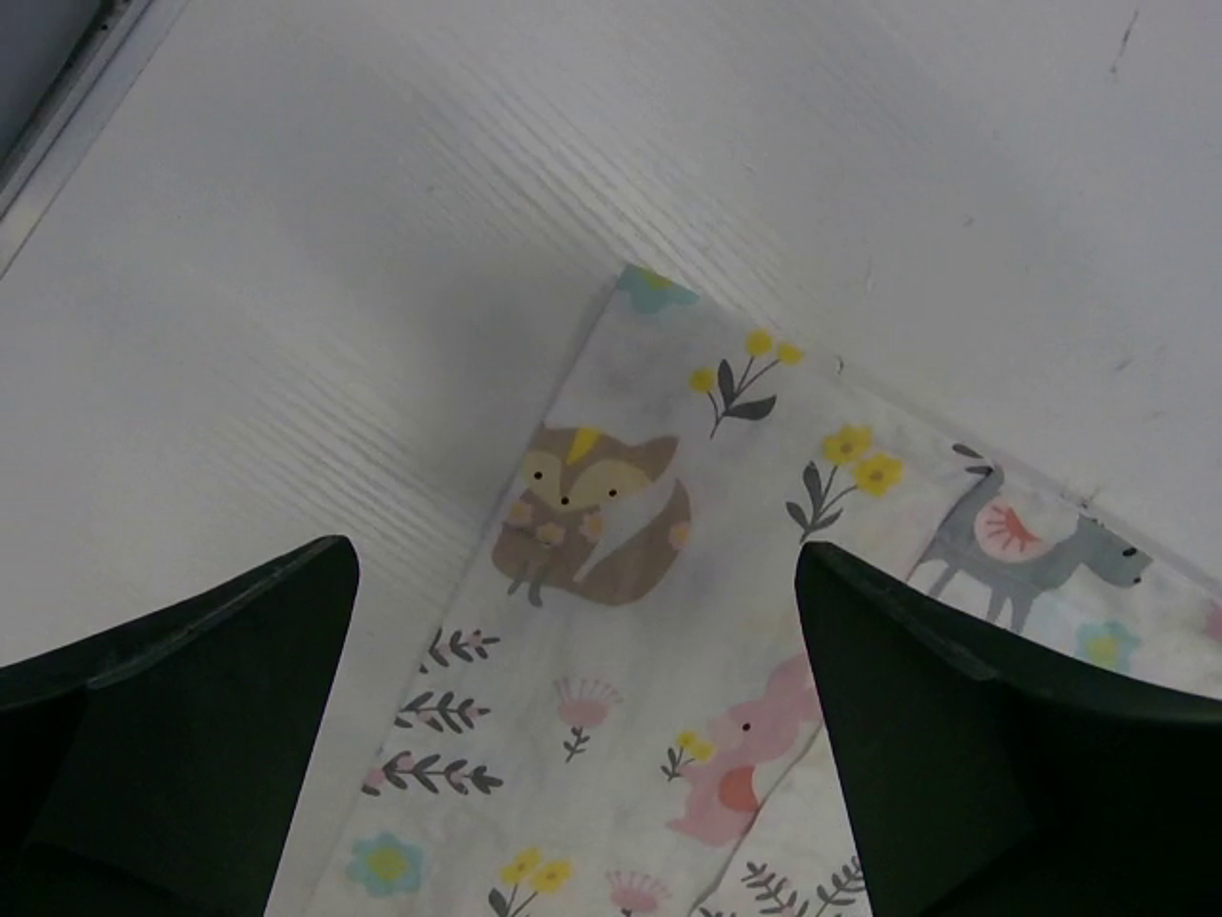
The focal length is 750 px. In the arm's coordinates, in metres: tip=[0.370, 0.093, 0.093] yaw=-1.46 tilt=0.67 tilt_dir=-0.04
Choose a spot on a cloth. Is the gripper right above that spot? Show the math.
Cloth: pixel (604, 746)
Spot straight below the gripper: (555, 475)
Offset right in the image ≈ 0.015 m
Offset up in the image ≈ -0.091 m
Image right, in the arm's axes = (cos(yaw), sin(yaw)) = (cos(-1.46), sin(-1.46)) = (0.111, -0.994)
Image up, in the arm's axes = (-sin(yaw), cos(yaw)) = (0.994, 0.111)
Move = offset right × image right + offset up × image up = 0.015 × (0.111, -0.994) + (-0.091) × (0.994, 0.111) = (-0.089, -0.025) m
Goal = tip + move = (0.370, 0.093) + (-0.089, -0.025) = (0.281, 0.068) m
Length of the move = √((-0.089)² + (-0.025)²) = 0.092 m
Lined up (within 0.02 m)? 0.092 ≥ 0.02, so no
